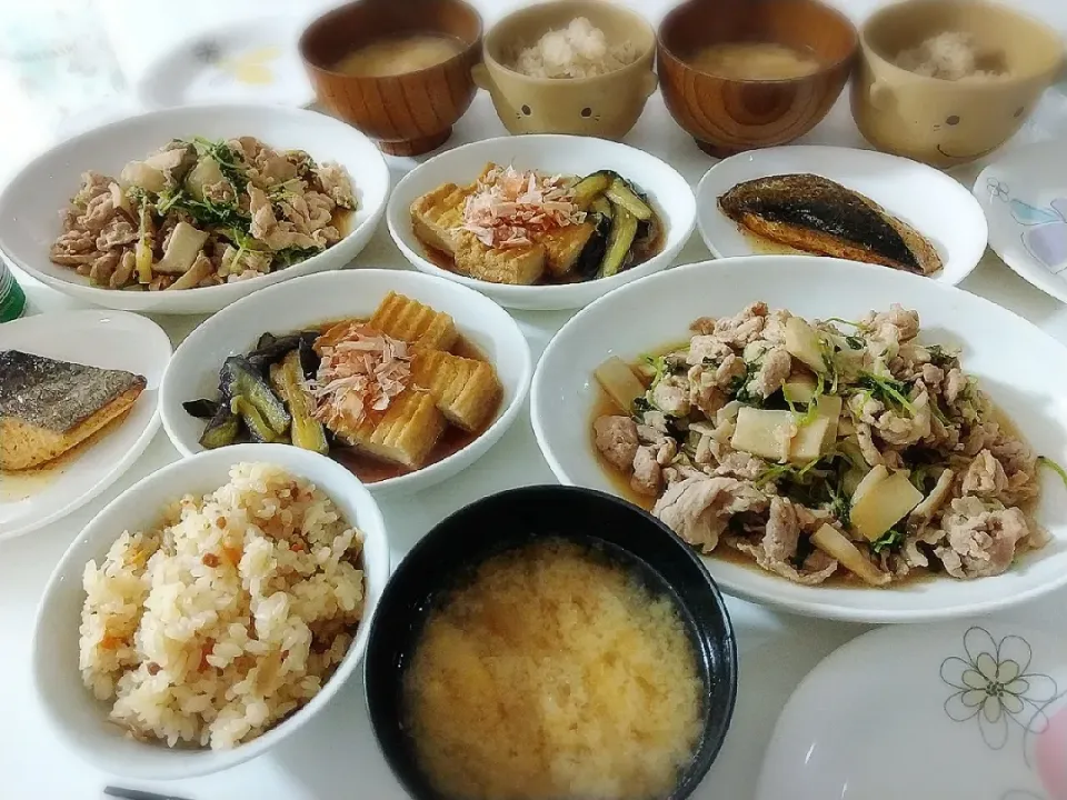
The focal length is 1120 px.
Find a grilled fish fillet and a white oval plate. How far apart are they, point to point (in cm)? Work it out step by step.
Grilled fish fillet: pixel (828, 221), depth ≈ 57.1 cm
White oval plate: pixel (337, 306), depth ≈ 55.9 cm
Offset across the image ≈ 25.2 cm
Depth offset = 57.1 − 55.9 = 1.2 cm
Total distance = √(offset across the image² + depth offset²) = √(25.2² + 1.2²) = 25.2 cm
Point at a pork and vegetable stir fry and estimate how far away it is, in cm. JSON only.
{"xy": [824, 450], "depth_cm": 45.9}
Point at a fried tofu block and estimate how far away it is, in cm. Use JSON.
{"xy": [397, 430], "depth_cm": 49.0}
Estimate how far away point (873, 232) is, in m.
0.56
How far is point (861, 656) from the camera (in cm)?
40.5
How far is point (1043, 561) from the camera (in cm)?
42.2
